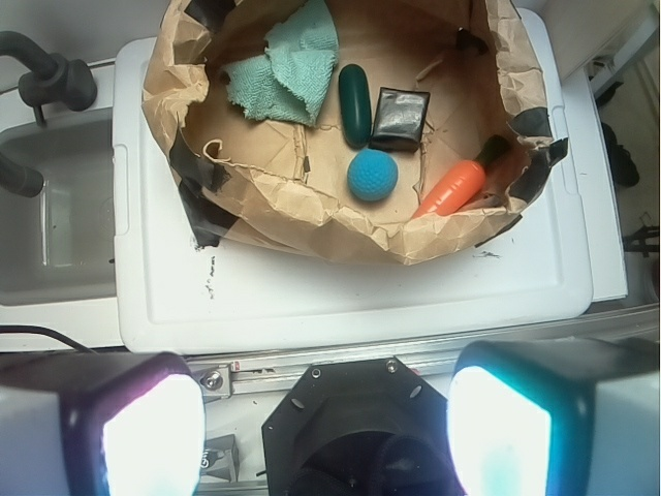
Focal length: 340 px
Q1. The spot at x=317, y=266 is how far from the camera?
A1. 30.2 cm

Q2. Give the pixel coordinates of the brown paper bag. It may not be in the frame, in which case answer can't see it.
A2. x=310, y=212

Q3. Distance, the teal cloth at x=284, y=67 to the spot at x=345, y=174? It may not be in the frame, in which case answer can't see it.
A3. 10.0 cm

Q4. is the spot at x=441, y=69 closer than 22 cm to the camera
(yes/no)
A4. No

